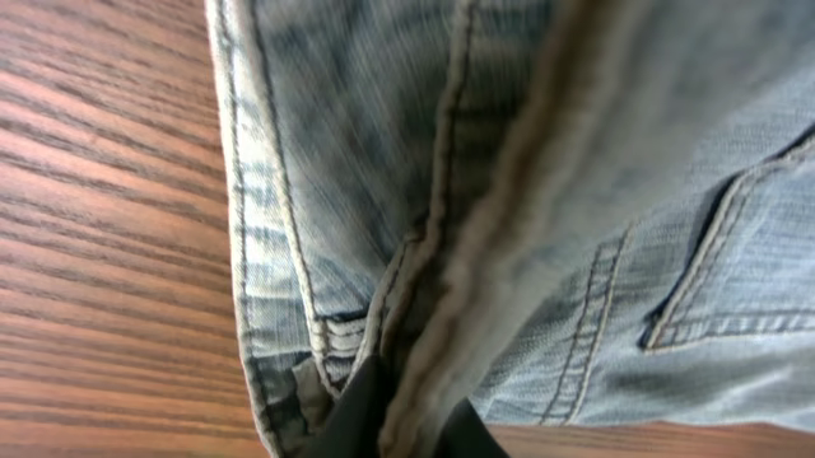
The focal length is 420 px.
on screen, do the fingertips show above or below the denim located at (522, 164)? below
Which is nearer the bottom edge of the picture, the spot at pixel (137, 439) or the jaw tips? the spot at pixel (137, 439)
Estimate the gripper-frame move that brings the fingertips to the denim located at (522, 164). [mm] right by 26 mm, then up by 45 mm, then forward by 17 mm
